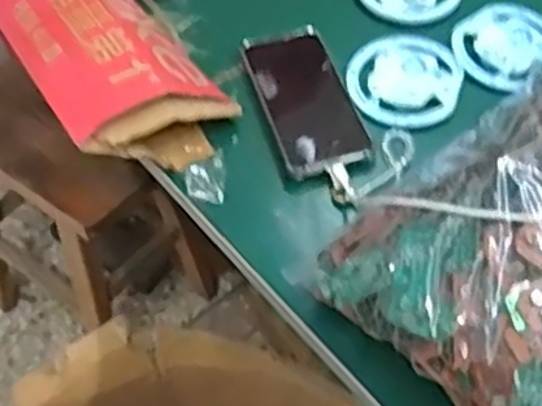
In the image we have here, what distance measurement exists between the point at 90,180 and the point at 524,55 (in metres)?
0.590

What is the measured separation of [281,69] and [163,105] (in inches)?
23.24

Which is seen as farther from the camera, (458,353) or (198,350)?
(198,350)

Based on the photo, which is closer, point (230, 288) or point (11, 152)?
point (11, 152)

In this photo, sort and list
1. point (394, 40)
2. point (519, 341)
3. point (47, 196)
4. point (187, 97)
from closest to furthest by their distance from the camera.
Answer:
point (519, 341)
point (187, 97)
point (394, 40)
point (47, 196)

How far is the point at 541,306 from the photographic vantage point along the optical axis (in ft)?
1.640

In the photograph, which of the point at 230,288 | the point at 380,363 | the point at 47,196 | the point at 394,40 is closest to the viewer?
the point at 380,363

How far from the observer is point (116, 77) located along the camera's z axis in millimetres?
666

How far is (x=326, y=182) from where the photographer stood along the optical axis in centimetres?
67.4

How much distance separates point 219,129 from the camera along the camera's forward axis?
713 mm

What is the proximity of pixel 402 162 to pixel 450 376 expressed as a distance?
0.220m

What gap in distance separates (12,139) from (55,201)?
0.326ft

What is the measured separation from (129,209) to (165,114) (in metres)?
0.431

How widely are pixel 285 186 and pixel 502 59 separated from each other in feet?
0.805

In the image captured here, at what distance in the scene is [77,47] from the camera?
2.289ft

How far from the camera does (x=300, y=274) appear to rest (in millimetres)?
609

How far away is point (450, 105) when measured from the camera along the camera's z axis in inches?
28.63

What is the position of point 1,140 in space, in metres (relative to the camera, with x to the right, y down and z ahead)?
(-0.351, -0.081, 1.098)

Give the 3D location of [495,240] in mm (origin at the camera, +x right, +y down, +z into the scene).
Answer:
(146, 24, 520)

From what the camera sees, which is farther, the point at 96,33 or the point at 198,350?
the point at 198,350

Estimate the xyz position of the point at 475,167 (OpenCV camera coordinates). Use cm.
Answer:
(14.4, -2.5, 56.8)

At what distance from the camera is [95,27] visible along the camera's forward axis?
703mm

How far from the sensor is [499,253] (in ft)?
1.693
